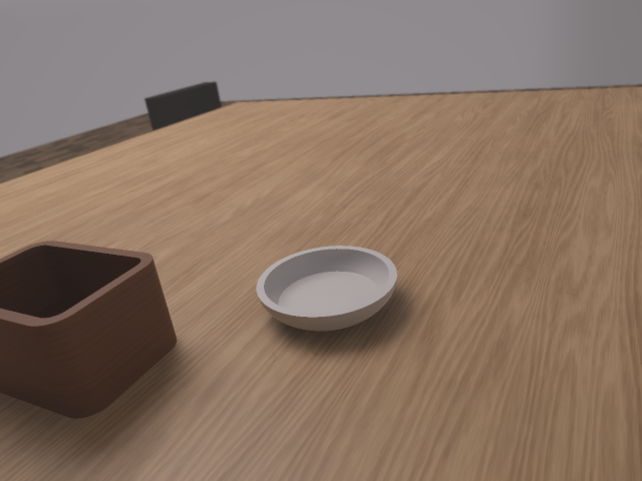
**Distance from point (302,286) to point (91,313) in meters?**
0.118

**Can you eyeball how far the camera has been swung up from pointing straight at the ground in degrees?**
65

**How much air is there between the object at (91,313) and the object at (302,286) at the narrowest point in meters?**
0.046

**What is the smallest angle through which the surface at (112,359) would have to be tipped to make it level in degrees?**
90

